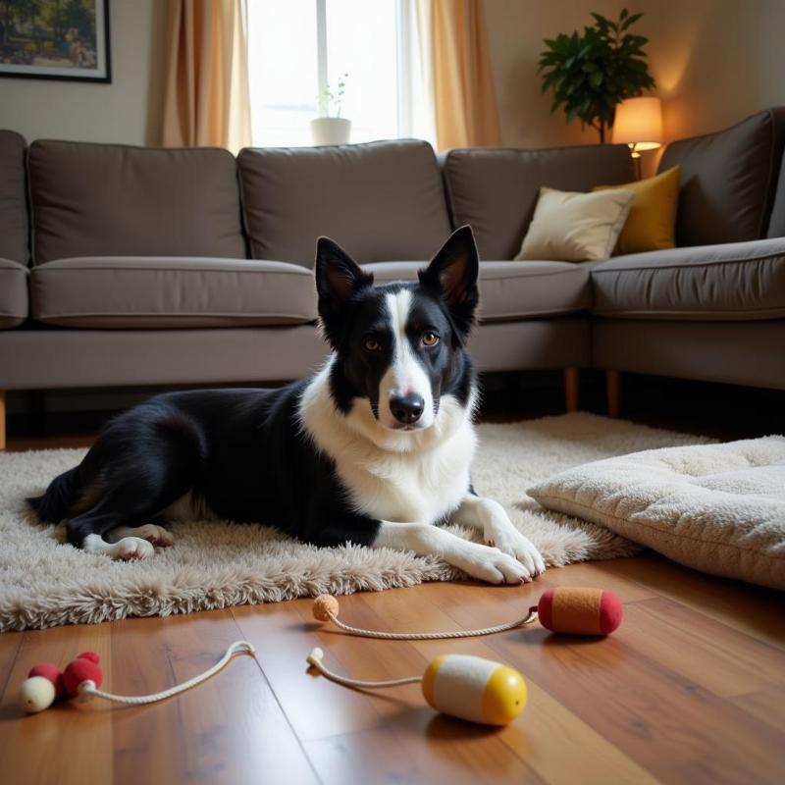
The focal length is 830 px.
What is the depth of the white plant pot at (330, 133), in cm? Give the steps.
Edges: (310, 131), (350, 131)
Actual size: about 25.0 cm
Size in pixels = 350 - 310 = 40 px
Distance = focal length * actual size / size in pixels = 830 * 25.0 / 40 = 518.8 cm
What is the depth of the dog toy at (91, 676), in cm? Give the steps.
Edges: (29, 672), (253, 654)
Actual size: about 31.2 cm
Size in pixels = sqrt((253 - 29)^2 + (672 - 654)^2) = 225 px
Distance = focal length * actual size / size in pixels = 830 * 31.2 / 225 = 115.1 cm
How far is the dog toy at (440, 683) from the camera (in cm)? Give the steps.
Edges: (316, 647), (525, 706)
Actual size: about 27.8 cm
Size in pixels = sqrt((525 - 316)^2 + (706 - 647)^2) = 217 px
Distance = focal length * actual size / size in pixels = 830 * 27.8 / 217 = 106.3 cm
